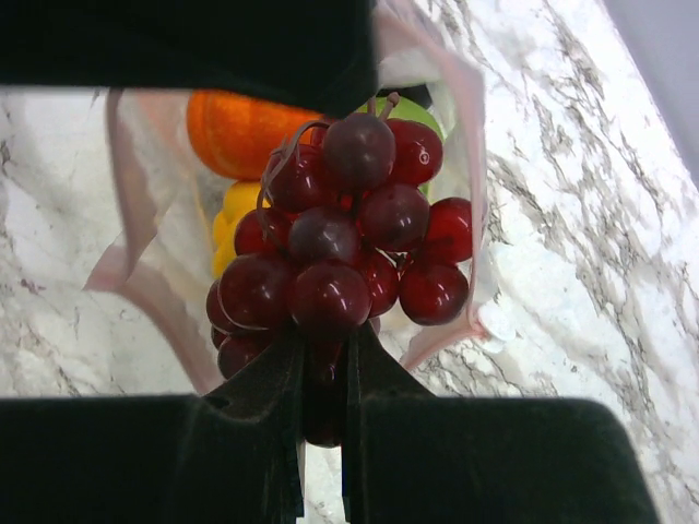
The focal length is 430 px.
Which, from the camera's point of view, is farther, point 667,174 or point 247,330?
point 667,174

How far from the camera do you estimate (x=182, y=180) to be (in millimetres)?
311

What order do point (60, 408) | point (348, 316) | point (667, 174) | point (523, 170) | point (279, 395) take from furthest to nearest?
point (667, 174), point (523, 170), point (348, 316), point (279, 395), point (60, 408)

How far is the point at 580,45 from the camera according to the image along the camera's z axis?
471 mm

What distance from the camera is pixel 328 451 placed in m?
0.314

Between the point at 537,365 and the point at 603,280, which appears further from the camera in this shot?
the point at 603,280

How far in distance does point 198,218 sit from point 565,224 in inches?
13.50

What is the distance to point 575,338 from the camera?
15.98 inches

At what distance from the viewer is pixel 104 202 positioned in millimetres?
288

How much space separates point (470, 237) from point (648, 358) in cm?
42.2

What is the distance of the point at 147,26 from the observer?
5.6 cm

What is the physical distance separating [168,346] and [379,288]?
0.220 metres

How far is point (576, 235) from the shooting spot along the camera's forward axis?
42.6 cm

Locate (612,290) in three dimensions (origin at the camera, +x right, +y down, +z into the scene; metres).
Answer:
(0.264, 0.026, 0.432)

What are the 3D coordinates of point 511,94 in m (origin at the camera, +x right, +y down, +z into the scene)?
(0.159, -0.171, 0.426)

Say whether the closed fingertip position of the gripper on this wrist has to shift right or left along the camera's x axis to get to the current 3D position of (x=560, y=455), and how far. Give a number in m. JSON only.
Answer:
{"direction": "right", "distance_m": 0.020}

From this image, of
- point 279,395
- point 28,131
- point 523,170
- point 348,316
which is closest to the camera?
point 279,395

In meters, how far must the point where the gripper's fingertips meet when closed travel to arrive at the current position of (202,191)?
0.209

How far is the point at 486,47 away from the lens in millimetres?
424

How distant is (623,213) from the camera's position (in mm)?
453

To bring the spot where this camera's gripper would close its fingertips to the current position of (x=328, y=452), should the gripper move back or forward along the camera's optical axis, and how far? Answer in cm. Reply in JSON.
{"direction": "forward", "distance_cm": 16.5}

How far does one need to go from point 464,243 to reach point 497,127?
13.09 inches

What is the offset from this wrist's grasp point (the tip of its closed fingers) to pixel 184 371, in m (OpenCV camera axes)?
(-0.109, 0.053, 0.141)

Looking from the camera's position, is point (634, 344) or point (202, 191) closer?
point (202, 191)

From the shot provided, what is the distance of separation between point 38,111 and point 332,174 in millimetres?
276

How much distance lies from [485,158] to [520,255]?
9.7 cm

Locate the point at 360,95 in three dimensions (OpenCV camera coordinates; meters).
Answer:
(0.002, -0.033, 0.083)
